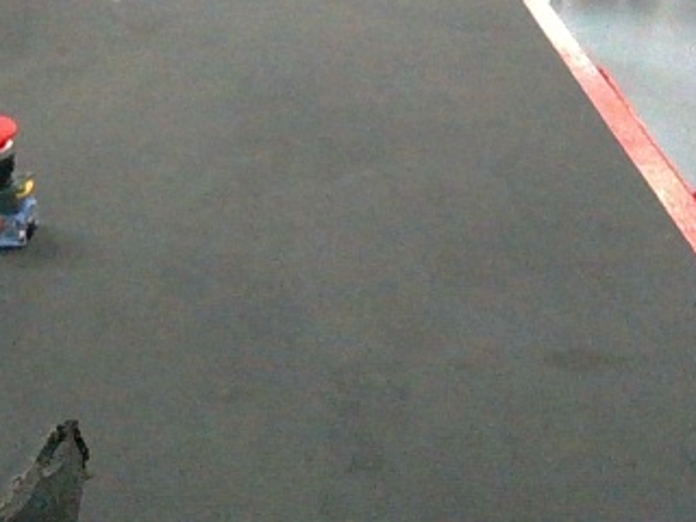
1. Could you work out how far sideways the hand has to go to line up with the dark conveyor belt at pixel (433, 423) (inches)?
About 1.1 inches to the right.
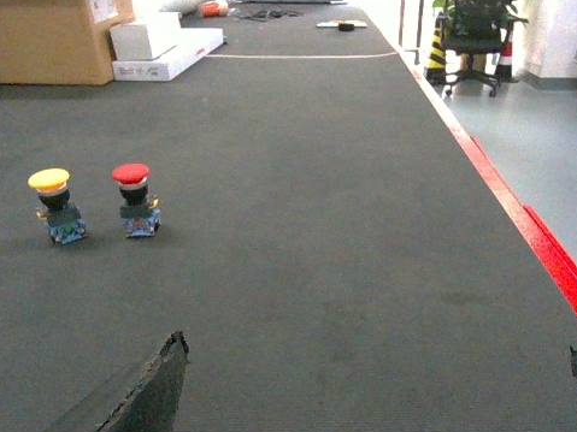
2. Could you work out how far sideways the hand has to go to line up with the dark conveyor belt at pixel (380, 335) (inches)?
About 1.1 inches to the right.
